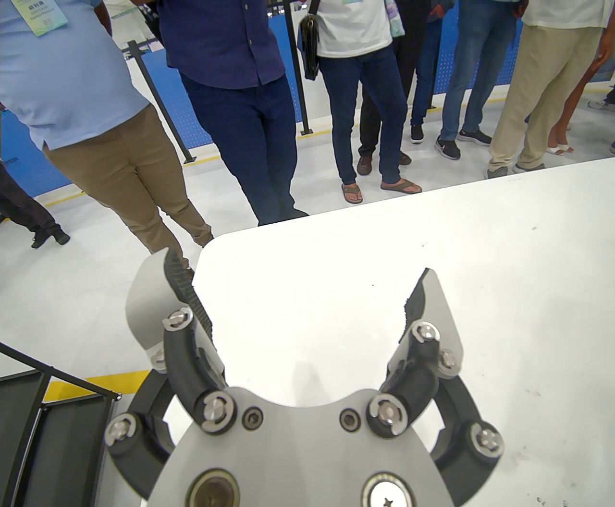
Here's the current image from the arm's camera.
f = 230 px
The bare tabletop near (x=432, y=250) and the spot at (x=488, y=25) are 192.1 centimetres apart.
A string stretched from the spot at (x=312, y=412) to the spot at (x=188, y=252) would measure 168.0 centimetres.
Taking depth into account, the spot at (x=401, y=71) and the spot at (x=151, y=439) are 194.5 centimetres apart.
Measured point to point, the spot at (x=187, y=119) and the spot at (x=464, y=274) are 292.6 centimetres apart.
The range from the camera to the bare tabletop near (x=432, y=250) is 35.1 centimetres.
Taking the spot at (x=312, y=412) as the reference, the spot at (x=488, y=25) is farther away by 116.8 centimetres.
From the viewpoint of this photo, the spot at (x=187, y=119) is 237.6 centimetres away.
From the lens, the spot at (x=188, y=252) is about 155.5 centimetres away.
